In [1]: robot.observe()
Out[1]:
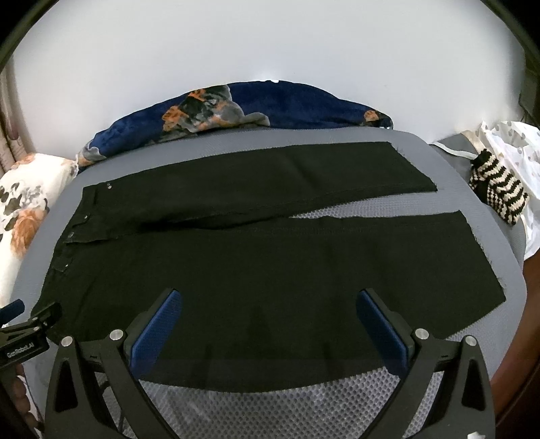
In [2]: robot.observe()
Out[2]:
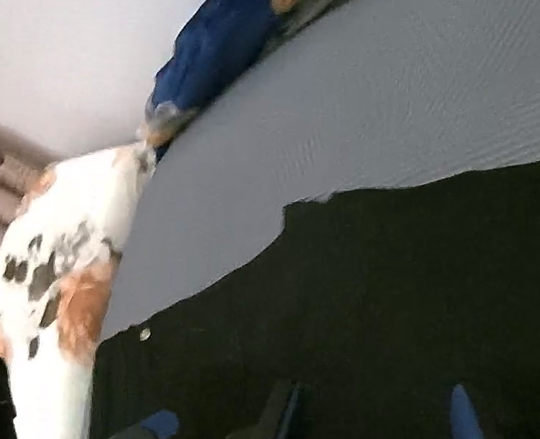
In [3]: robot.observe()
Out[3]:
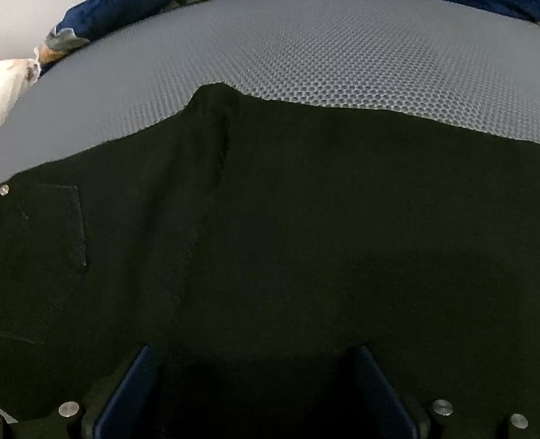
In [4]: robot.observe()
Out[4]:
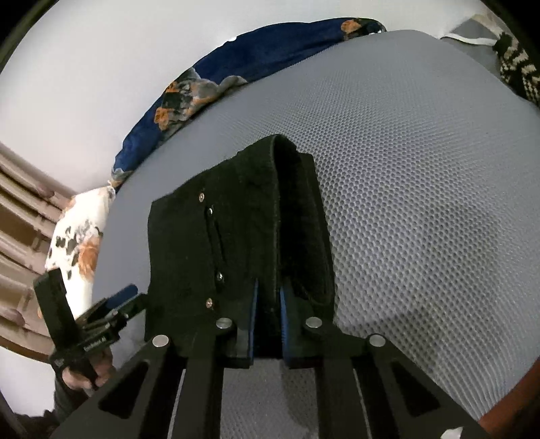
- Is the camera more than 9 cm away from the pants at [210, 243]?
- Yes
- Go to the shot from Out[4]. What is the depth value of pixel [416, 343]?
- 10.4 cm, roughly.
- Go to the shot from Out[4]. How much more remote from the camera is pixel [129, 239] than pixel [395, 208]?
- 24.8 cm, approximately.
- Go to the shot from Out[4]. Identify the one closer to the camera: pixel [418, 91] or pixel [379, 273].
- Pixel [379, 273] is closer to the camera.
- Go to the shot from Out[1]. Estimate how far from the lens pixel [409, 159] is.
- 37.2 cm.
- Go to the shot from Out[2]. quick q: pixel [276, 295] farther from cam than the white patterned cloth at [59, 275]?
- No
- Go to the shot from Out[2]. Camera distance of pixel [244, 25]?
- 53.0 cm or so.
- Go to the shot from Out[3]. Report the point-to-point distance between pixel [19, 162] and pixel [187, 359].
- Just about 33.3 cm.
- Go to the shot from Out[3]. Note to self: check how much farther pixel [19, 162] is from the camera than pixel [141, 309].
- It's 13.3 cm farther away.
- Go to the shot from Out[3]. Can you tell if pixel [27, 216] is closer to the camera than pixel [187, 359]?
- No
